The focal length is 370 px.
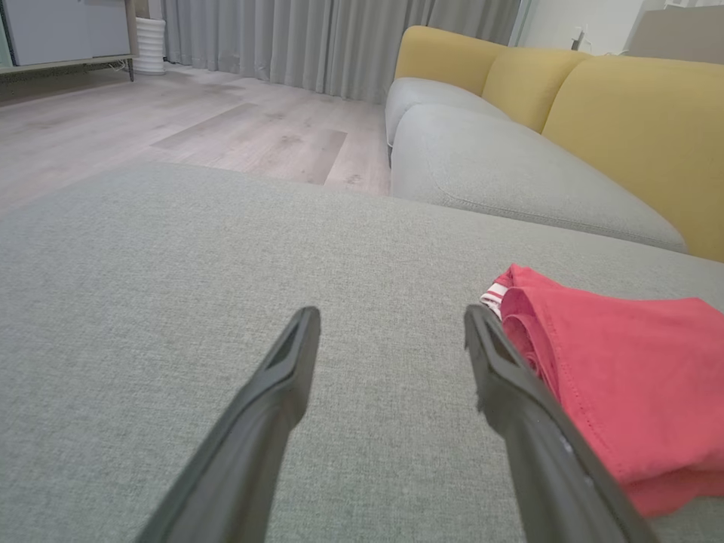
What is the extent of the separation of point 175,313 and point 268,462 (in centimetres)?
19.6

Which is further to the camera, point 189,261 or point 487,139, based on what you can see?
point 487,139

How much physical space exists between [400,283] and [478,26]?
12.049 ft

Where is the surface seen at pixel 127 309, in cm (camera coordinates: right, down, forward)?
(-14.5, 2.4, 23.5)

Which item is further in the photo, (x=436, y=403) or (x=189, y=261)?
(x=189, y=261)

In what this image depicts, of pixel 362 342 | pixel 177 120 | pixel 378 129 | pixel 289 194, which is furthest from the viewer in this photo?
pixel 378 129

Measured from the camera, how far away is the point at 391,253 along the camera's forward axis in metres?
0.328

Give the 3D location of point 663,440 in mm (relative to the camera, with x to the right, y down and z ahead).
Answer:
(147, 82, 162)

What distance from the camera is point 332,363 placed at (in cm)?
21.9

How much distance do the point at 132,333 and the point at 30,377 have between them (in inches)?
1.94

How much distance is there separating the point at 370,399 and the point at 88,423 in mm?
137

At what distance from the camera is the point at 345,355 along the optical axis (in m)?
0.224

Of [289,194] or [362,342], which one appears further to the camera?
[289,194]

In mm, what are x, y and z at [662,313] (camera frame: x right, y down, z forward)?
(219, 30, 248)

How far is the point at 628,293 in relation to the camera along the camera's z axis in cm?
32.6

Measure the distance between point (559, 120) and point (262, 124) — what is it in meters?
1.539

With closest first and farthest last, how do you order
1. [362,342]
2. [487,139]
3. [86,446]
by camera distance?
[86,446], [362,342], [487,139]

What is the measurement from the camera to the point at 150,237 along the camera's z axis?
0.999ft

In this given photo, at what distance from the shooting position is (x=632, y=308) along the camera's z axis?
24.5 cm

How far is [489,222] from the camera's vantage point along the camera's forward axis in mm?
446

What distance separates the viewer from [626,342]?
21.7cm

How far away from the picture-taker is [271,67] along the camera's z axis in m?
3.425

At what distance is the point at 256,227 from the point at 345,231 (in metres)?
0.079
